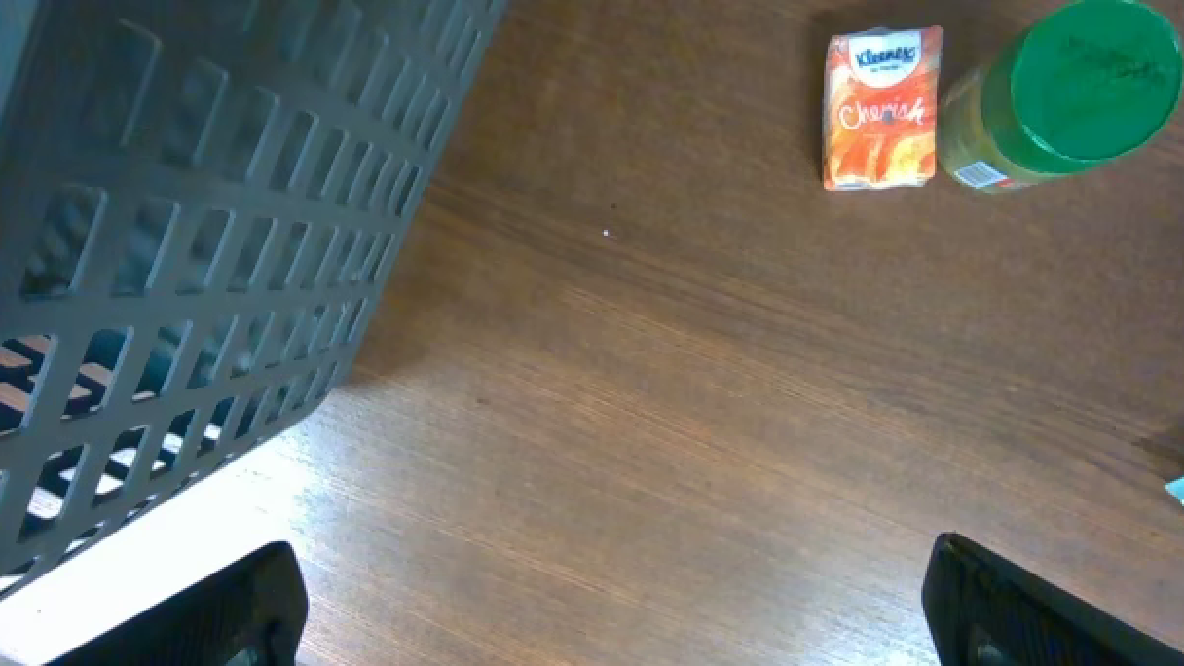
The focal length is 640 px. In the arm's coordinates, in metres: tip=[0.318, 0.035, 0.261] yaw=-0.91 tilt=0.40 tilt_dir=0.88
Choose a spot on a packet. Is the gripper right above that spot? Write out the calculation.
Packet: pixel (883, 65)
Spot straight below the gripper: (658, 381)
Offset right in the picture ≈ 0.110 m
Offset up in the picture ≈ 0.165 m
Picture right, in the arm's axes = (cos(yaw), sin(yaw)) = (cos(-0.91), sin(-0.91)) = (0.614, -0.790)
Picture up, in the arm's axes = (-sin(yaw), cos(yaw)) = (0.790, 0.614)
Move = offset right * picture right + offset up * picture up = 0.110 * (0.614, -0.790) + 0.165 * (0.790, 0.614) = (0.198, 0.014) m
Goal = tip + move = (0.318, 0.035) + (0.198, 0.014) = (0.516, 0.049) m
Length of the move = sqrt(0.198^2 + 0.014^2) = 0.198 m
Lined up (within 0.02 m)? 0.198 >= 0.02, so no
